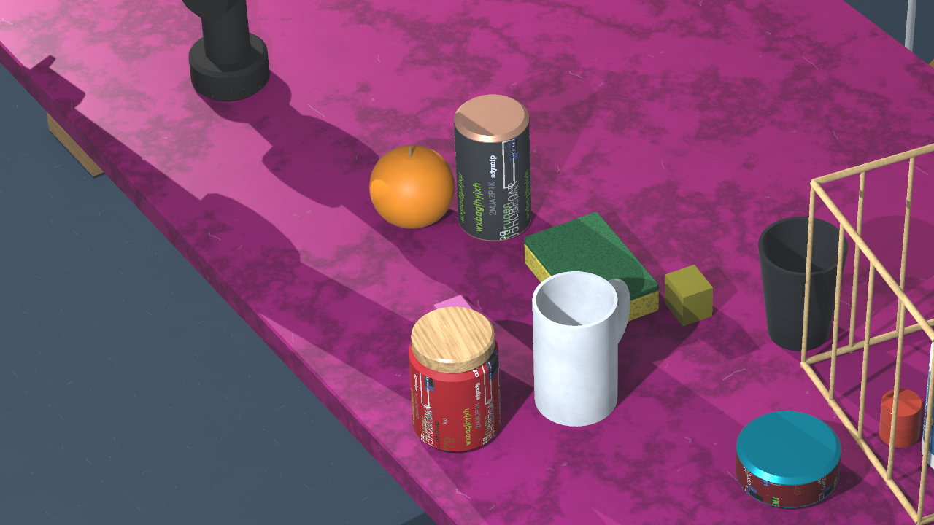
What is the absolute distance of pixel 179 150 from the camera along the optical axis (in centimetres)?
288.5

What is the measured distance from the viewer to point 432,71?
9.725 ft

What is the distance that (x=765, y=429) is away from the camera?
253.4 centimetres

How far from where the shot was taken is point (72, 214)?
423.6 centimetres

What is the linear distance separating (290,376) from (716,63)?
117.0 centimetres

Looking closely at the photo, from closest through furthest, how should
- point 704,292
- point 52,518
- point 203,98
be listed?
point 704,292 → point 203,98 → point 52,518

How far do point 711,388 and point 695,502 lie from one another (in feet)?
0.45

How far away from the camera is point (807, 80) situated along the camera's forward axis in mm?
2935

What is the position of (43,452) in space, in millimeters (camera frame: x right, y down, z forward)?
(-531, 238, 3889)

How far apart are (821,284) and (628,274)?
0.18m

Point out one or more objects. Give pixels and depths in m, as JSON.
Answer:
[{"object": "block", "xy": [688, 295], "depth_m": 2.662}, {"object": "jar", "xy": [454, 379], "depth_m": 2.515}]

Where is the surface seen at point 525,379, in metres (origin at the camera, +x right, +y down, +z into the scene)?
(0.049, 0.100, 2.638)

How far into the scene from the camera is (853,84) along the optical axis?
2.93m

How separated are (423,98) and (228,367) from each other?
1133 millimetres

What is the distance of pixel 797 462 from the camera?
250.4 cm

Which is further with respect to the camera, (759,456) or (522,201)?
(522,201)

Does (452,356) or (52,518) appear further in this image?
(52,518)

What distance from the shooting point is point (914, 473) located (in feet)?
8.33
